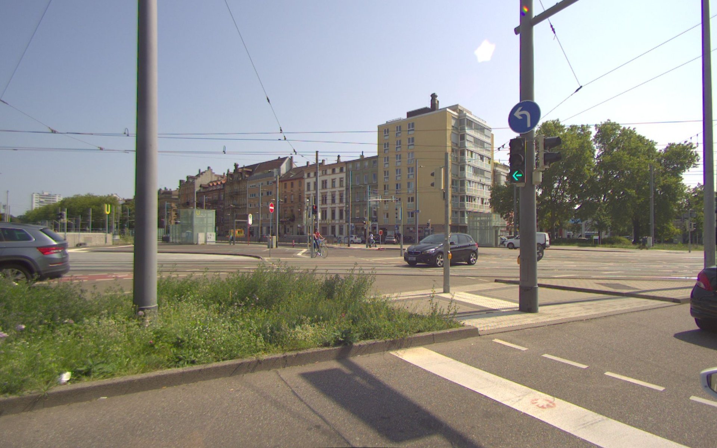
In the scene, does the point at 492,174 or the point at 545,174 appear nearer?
the point at 545,174

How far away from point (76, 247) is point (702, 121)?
1720 cm

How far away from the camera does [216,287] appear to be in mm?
6428

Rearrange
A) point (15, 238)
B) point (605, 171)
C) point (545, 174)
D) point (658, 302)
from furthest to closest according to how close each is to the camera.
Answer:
1. point (605, 171)
2. point (545, 174)
3. point (15, 238)
4. point (658, 302)

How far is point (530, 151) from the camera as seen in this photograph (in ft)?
22.6

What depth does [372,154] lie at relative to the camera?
74.8 meters

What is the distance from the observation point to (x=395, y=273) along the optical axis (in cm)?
1302

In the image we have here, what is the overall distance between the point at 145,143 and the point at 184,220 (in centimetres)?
4494

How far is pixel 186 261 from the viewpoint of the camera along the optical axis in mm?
17608

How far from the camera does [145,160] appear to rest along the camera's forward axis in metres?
5.02

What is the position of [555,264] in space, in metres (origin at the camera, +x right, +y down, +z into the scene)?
(9.15, 1.69, 17.29)

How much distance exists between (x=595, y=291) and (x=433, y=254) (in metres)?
7.81

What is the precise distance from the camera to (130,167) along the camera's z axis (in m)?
5.00

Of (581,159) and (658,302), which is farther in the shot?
(581,159)

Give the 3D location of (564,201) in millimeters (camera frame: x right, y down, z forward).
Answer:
(34531, -4215, 62579)

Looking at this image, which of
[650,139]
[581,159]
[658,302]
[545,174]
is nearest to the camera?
[658,302]

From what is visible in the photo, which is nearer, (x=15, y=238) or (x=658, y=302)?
(x=658, y=302)

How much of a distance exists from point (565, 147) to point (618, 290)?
51.9 m

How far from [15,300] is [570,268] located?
16.9m

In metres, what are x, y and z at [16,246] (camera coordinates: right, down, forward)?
(-7.97, 0.44, 8.50)

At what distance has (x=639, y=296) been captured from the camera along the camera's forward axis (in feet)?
27.5

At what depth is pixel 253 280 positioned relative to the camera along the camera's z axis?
20.7 ft

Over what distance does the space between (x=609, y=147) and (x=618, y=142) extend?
152 cm
